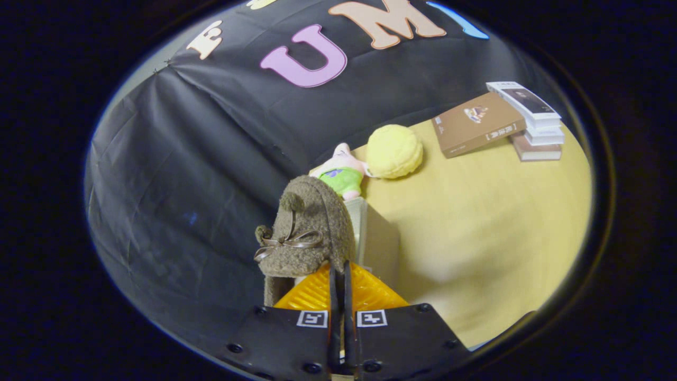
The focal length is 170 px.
Is the fuzzy brown shoe at column 309, row 233 farther from the camera than the spot at pixel column 462, row 183, or is it the other way around? Reply in plain English.

Of the fuzzy brown shoe at column 309, row 233 and the spot at pixel column 462, row 183, the one sitting further away is the spot at pixel column 462, row 183.

I'm trying to figure out how much farther back the spot at pixel column 259, row 142 is than the spot at pixel column 427, row 77. Any idea? [inches] Reply in plain English.

Along the optical axis, the spot at pixel column 259, row 142 is offset behind the spot at pixel column 427, row 77 by 12.9 inches.

How much further from the camera does the spot at pixel column 291, row 128 appear to be than the spot at pixel column 435, row 217? [inches] Reply in plain English.

Subtracting the depth of the spot at pixel column 435, row 217 from that of the spot at pixel column 291, row 128 gives 15.3 inches.

Could you estimate how far the spot at pixel column 259, row 156 is from the camera? [inches] Reply in plain English.

As far as I can tell, the spot at pixel column 259, row 156 is 30.3 inches from the camera.

how far is it the spot at pixel column 259, row 142 to the spot at pixel column 462, row 183
[inches] Reply in plain English.

The Euclidean distance from the spot at pixel column 259, row 142 to the spot at pixel column 462, row 183 measures 34.2 inches.

how far apart the spot at pixel column 448, row 291 and the fuzzy brown shoe at column 309, row 233
[inches] Reply in plain English.

Measured in 3D, the distance from the spot at pixel column 448, row 291 to the fuzzy brown shoe at column 309, row 233 is 12.8 inches.

